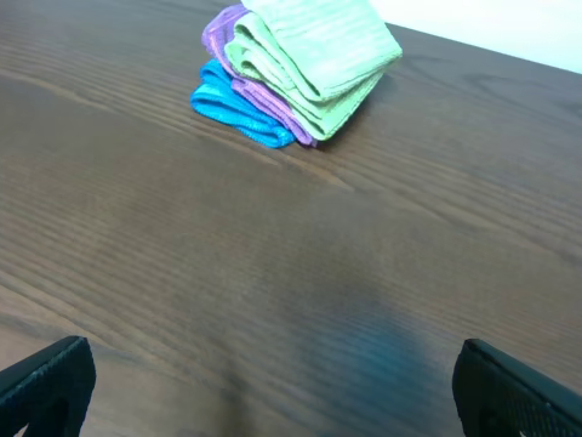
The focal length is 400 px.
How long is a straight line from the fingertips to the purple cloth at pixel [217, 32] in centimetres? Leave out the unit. 28.9
